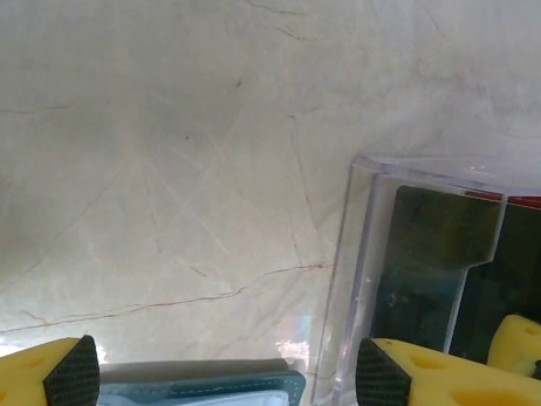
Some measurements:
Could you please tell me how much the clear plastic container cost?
The photo can't show its price.
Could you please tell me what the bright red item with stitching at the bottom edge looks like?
It's teal rather than red, with a rounded corner.
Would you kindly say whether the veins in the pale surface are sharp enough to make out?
Yes, the image is a little soft, but the veins can still be made out.
Find the distance between the surface at (130, 82) and the camera. Tell me briefly.
Around 11.0cm.
